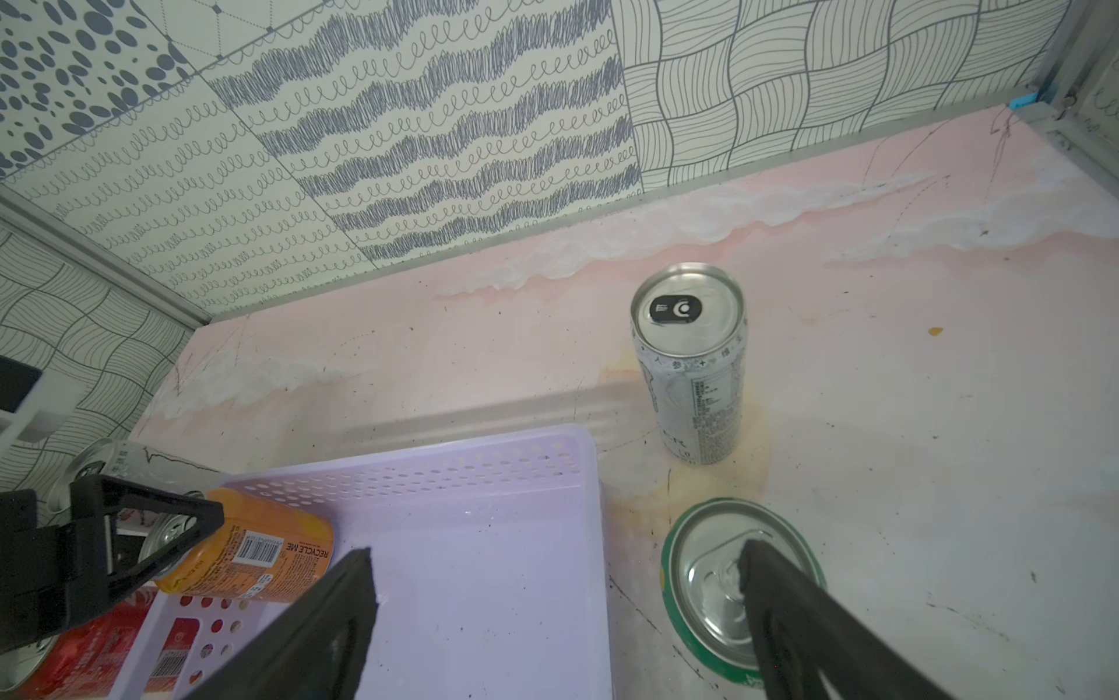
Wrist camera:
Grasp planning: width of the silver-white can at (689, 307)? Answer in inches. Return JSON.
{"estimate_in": 1.9}

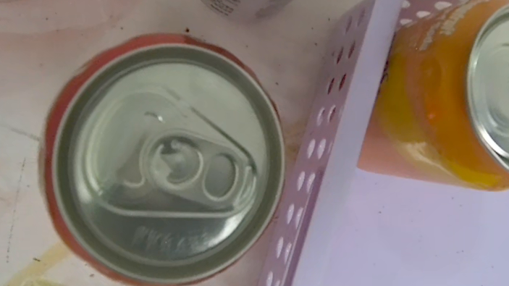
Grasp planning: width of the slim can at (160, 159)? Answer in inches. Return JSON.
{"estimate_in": 2.3}

